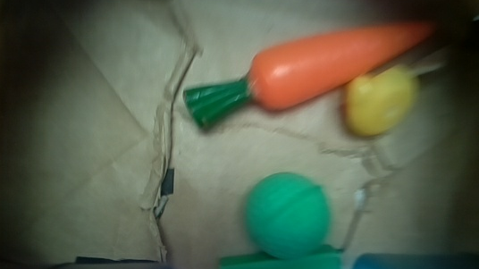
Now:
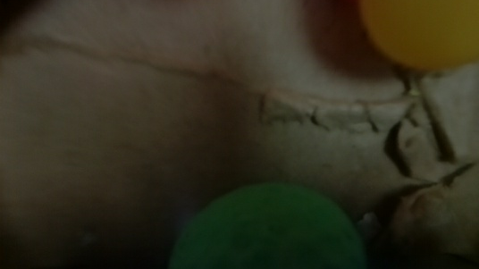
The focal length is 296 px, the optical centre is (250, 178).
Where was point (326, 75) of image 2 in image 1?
[340, 138]
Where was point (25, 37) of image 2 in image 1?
[247, 122]
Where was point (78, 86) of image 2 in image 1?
[261, 138]
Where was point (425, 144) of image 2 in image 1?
[378, 162]
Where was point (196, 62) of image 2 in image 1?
[299, 133]
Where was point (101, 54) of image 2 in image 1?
[270, 129]
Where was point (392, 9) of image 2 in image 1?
[357, 120]
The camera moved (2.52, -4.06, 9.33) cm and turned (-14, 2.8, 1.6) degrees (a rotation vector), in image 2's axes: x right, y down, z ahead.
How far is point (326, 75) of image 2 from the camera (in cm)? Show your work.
In image 1: (340, 138)
Lens distortion: small
Corrected for the turn = (340, 138) rotated by (14, -2.8, -1.6) degrees = (328, 59)
Parallax in y = 59 - 75 = -16 px
Pixels from centre = 59 - 178 = -119 px
Depth = (focal length · move down - pixels from centre · move ahead) / parallax = (296 · (-4.06) - (-119) · 9.33) / (-16) = (-1201.76 - (-1110.27)) / (-16) = -91.49 / (-16) = 5.7 cm
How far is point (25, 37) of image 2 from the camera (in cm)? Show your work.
In image 1: (247, 122)
Lens distortion: too large to triangulate
Depth ≈ 4.2 cm
